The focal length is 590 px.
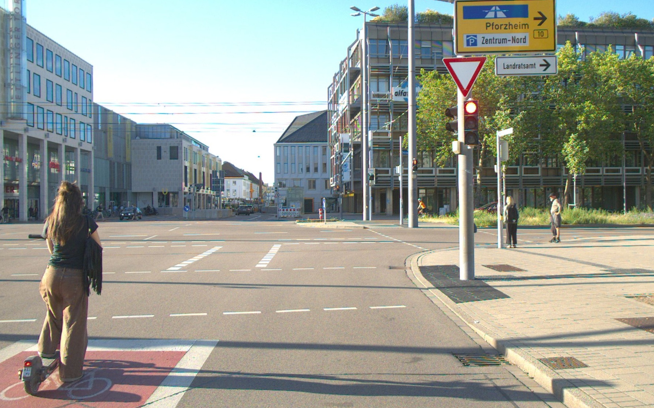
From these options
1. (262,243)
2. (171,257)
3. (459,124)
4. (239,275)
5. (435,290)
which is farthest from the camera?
(459,124)

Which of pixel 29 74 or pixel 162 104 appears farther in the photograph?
pixel 29 74

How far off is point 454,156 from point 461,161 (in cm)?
127

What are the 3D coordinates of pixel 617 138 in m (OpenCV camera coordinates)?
(30.96, -6.66, 62.22)

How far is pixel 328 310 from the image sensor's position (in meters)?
8.26

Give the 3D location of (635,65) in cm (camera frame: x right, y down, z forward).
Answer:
(3332, -1427, 6299)

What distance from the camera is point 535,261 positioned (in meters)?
13.9

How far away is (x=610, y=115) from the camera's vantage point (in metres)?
53.5

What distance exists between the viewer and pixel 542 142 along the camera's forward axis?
60626mm

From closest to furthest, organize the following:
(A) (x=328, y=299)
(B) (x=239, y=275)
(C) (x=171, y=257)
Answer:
(A) (x=328, y=299), (B) (x=239, y=275), (C) (x=171, y=257)

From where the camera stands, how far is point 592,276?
1097cm

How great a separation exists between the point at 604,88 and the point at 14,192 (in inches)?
2784

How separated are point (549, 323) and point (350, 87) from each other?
61.6 metres

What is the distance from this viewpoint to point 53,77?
73.7 meters

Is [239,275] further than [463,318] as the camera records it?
Yes

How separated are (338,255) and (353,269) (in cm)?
322

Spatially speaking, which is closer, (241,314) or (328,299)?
(241,314)

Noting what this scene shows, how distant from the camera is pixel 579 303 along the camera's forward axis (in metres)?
8.14

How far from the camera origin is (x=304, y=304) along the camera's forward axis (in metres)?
8.68

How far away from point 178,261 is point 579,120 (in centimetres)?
5028

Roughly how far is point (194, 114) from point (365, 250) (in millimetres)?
21983

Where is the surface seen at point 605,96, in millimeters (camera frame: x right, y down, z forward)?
(27551, -10145, 57816)

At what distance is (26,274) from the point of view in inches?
478
